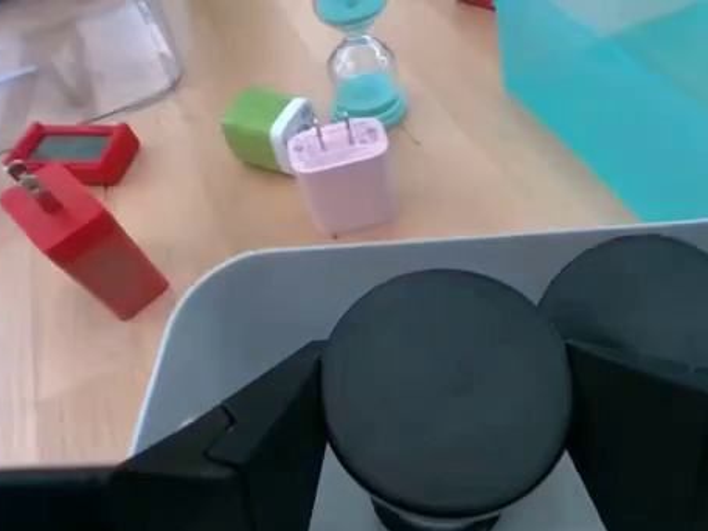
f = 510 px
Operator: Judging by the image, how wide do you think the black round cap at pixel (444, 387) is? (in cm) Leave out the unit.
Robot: 4.2
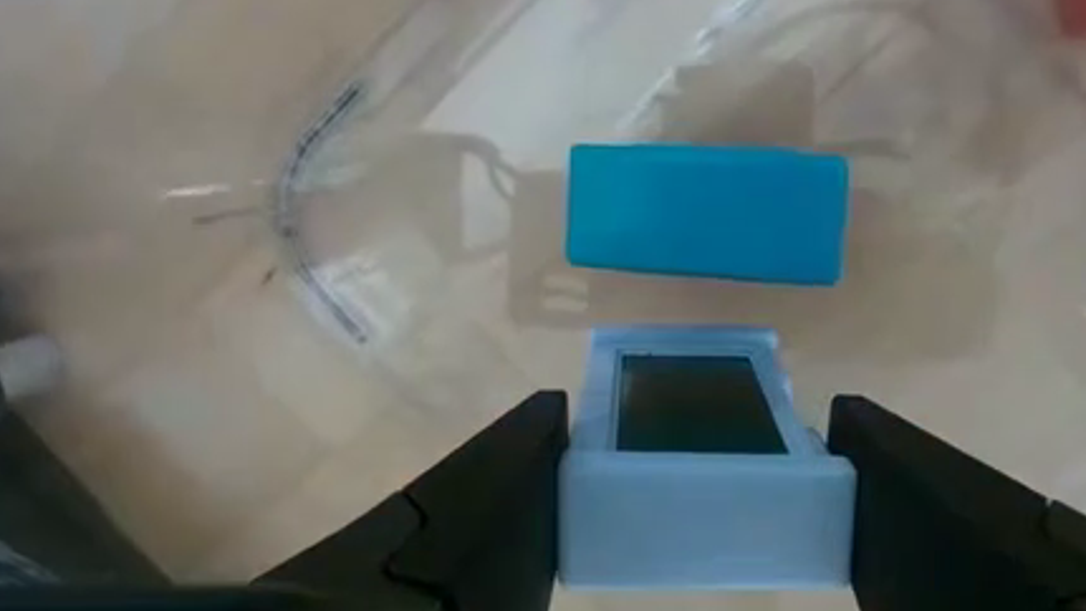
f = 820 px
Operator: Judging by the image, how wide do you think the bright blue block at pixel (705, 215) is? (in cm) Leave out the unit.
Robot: 1.6
